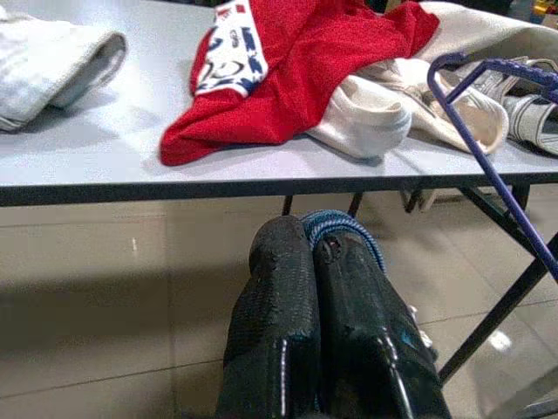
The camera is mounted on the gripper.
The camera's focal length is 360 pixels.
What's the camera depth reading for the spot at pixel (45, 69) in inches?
10.6 in
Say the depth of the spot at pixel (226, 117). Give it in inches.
12.1 in
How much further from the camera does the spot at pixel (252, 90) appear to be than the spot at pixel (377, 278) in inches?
10.3 in
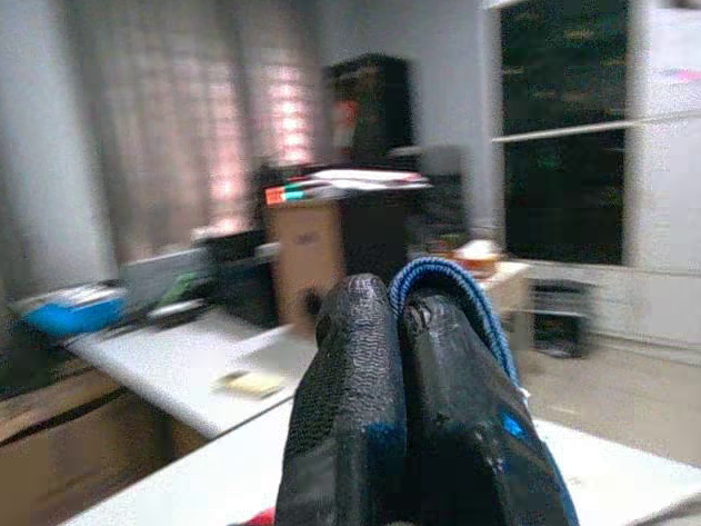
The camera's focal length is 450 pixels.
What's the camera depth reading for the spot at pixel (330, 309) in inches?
3.3 in
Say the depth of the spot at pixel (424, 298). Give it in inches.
3.3 in
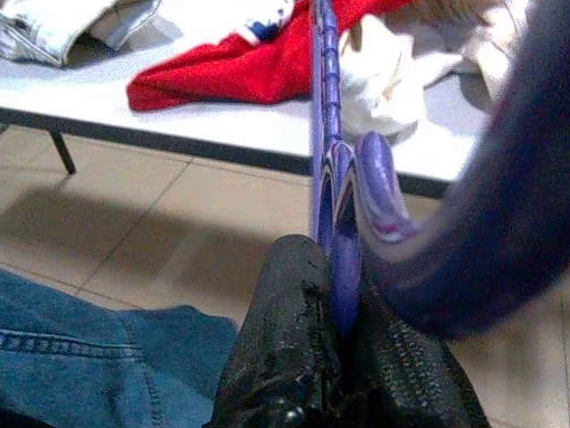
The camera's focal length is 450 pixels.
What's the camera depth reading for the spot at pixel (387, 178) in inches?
2.6 in
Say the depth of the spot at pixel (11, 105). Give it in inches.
14.5 in
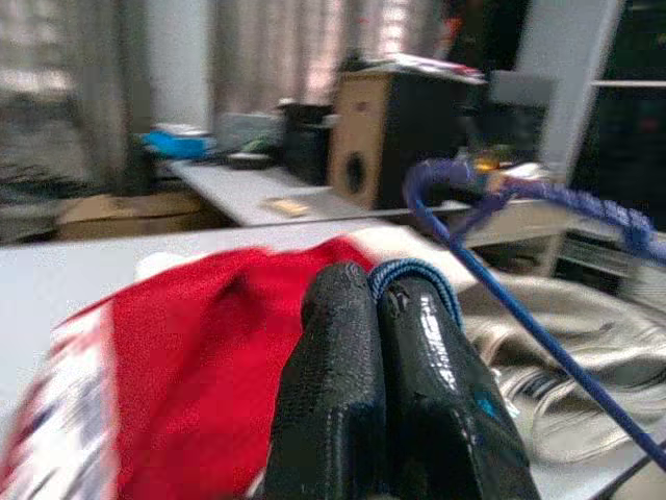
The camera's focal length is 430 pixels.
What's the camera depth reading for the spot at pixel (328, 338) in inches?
2.6 in
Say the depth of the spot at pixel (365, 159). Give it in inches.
43.3 in
